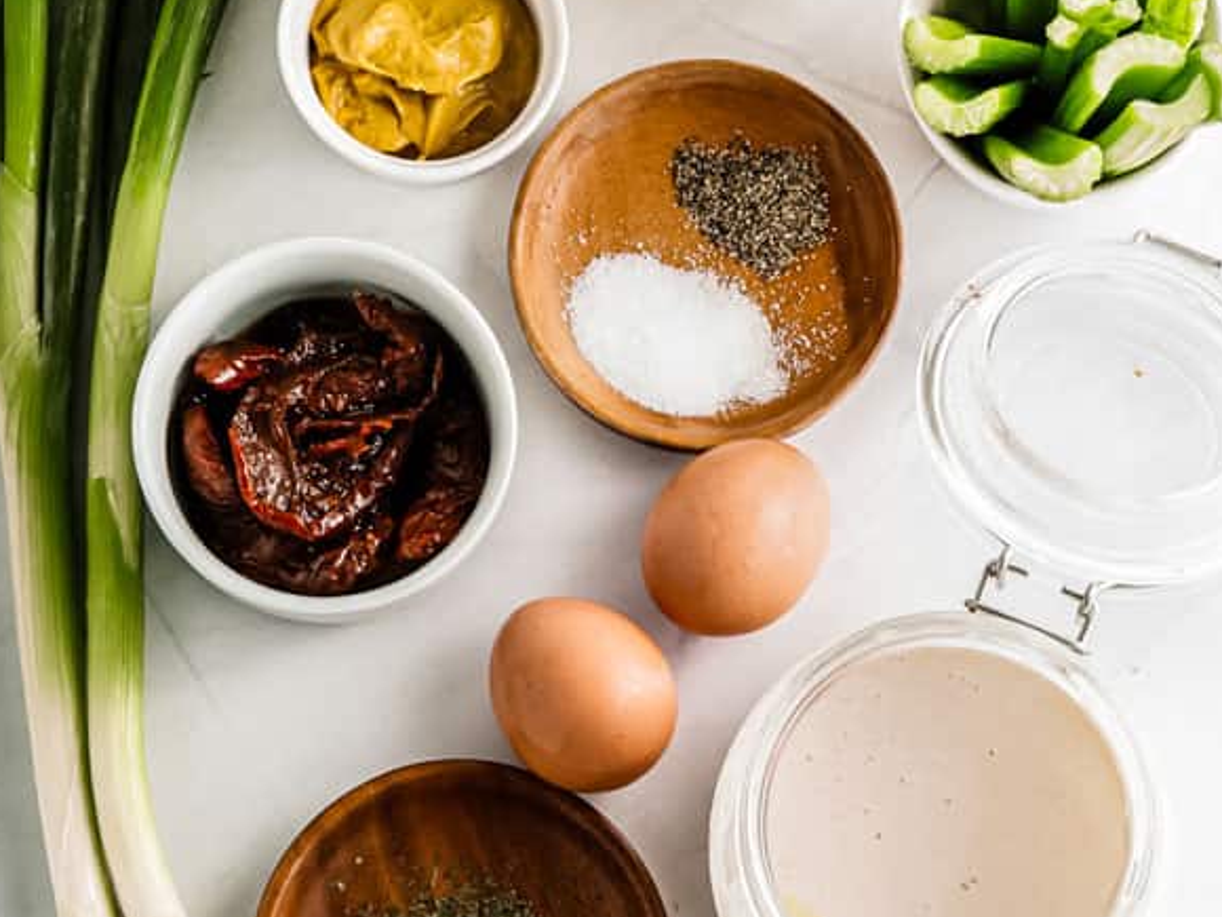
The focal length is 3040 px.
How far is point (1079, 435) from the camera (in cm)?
72.7
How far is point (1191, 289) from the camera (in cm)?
72.1
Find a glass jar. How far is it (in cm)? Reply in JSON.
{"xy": [1065, 494], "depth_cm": 68.9}
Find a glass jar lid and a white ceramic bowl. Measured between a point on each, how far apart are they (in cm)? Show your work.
Glass jar lid: at (1113, 412), depth ≈ 72.9 cm
White ceramic bowl: at (262, 296), depth ≈ 74.9 cm
Difference across the image ≈ 20.8 cm
Depth difference = 74.9 − 72.9 = 2.0 cm
Distance = √(difference across the image² + depth difference²) = √(20.8² + 2.0²) = 20.9 cm
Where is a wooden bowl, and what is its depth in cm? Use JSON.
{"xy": [451, 852], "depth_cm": 73.4}
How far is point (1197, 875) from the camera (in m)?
0.75
